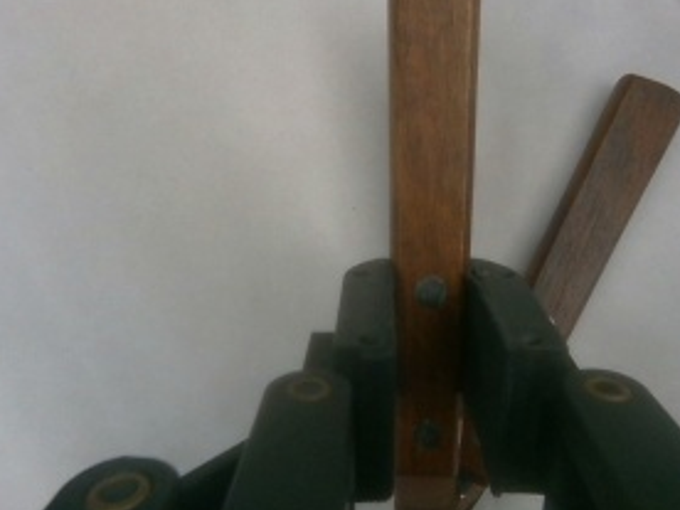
Between pixel (x=617, y=385) and pixel (x=200, y=153), which is at greater depth? pixel (x=200, y=153)
Pixel (x=614, y=112) further away than pixel (x=420, y=378)? (Y/N) Y
Estimate the camera's range to pixel (x=304, y=222). 134 millimetres
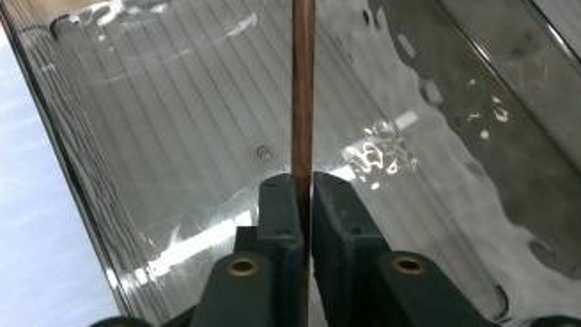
Pixel (x=80, y=212) further away than pixel (x=36, y=301)? (Y/N) N
Estimate the camera's range to pixel (x=415, y=34). 177 millimetres
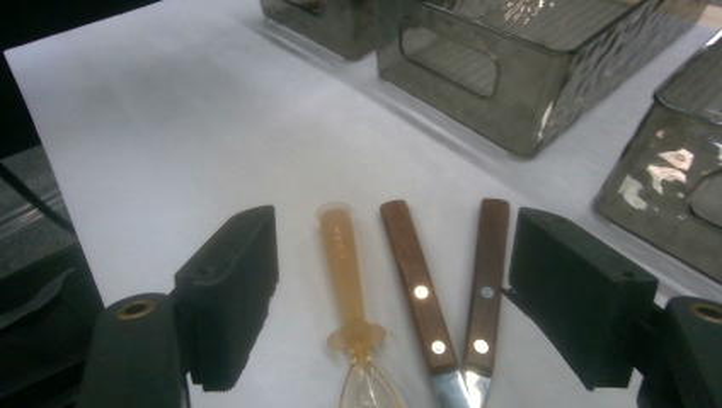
Pixel (x=452, y=345) further away than pixel (x=164, y=97)? (Y/N) N
Estimate the camera's range to pixel (x=48, y=97). 340 millimetres
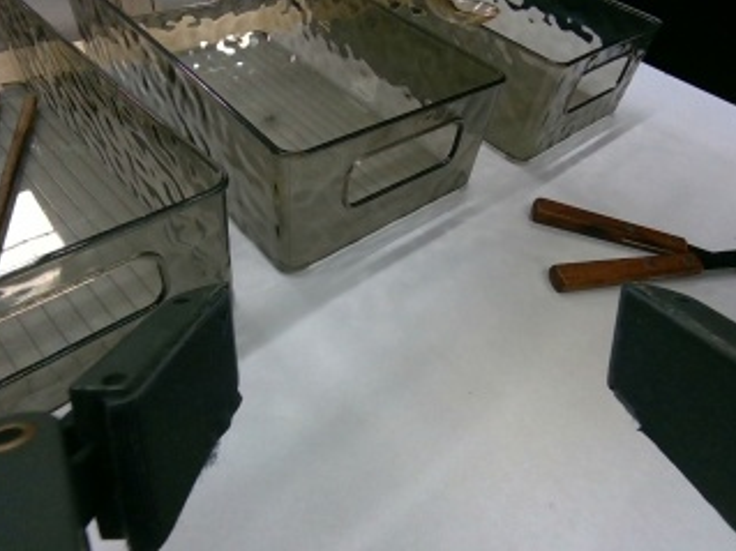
Pixel (x=607, y=321) further away than pixel (x=68, y=130)? (Y/N) N
Estimate the camera's range to pixel (x=619, y=517). 197 millimetres
